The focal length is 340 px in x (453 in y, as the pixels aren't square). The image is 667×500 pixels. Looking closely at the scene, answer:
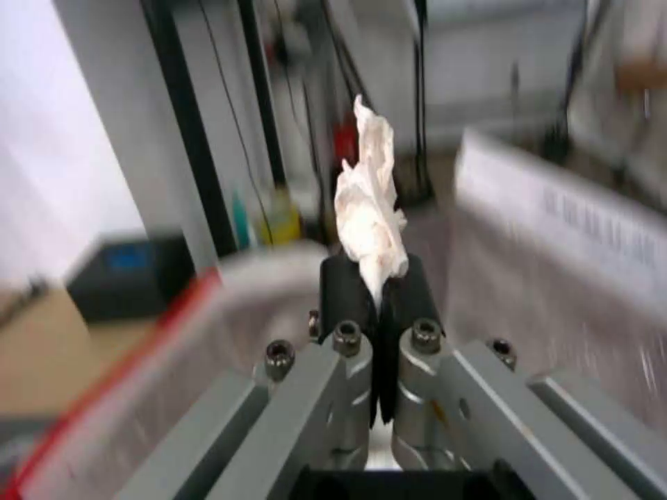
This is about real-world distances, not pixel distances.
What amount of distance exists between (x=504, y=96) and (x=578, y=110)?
97.6cm

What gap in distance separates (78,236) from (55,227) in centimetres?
4.9

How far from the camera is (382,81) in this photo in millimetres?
2599

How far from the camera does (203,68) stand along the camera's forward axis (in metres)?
0.938

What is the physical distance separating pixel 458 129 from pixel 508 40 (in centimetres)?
55.9

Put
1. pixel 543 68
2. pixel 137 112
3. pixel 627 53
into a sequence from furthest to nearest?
1. pixel 543 68
2. pixel 627 53
3. pixel 137 112

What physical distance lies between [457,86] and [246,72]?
195.3 cm

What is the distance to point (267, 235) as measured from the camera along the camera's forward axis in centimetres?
108.5

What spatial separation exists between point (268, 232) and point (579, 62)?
1.655m

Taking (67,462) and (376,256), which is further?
(67,462)

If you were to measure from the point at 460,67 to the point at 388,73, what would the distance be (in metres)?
0.549

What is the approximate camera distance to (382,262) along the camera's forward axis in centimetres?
11.9

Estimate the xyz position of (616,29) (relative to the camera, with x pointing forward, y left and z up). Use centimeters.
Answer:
(142.2, -119.6, 70.7)

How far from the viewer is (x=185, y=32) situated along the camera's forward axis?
33.87 inches

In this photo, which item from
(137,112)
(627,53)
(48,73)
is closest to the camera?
(48,73)

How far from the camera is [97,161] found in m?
0.669

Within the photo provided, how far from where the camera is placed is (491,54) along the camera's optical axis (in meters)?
2.475

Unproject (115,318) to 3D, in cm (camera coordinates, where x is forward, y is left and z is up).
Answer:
(69.2, 44.9, -10.3)

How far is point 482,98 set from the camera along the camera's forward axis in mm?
2626

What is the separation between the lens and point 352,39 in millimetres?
2483

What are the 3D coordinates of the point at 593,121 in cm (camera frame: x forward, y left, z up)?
(160.9, -124.5, 47.1)

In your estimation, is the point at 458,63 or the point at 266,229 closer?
the point at 266,229

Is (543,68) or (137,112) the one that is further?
(543,68)
